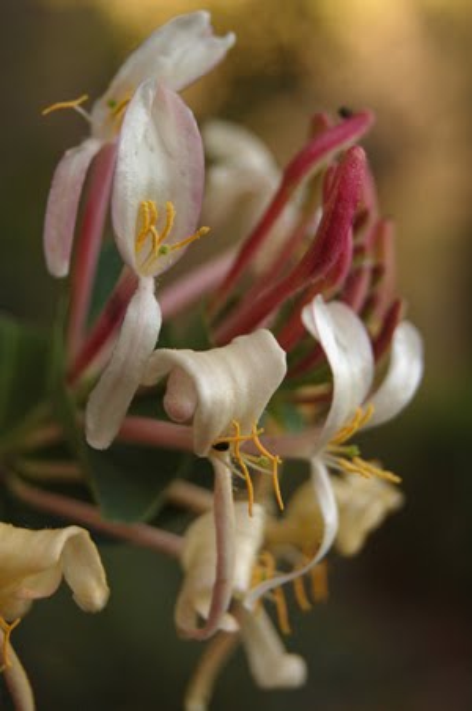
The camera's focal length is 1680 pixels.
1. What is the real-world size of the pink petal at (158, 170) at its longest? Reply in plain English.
Best guess, 17 millimeters.
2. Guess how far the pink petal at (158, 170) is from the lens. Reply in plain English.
Roughly 152 millimeters.
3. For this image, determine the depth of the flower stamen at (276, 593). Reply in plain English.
Estimated at 170 millimeters.
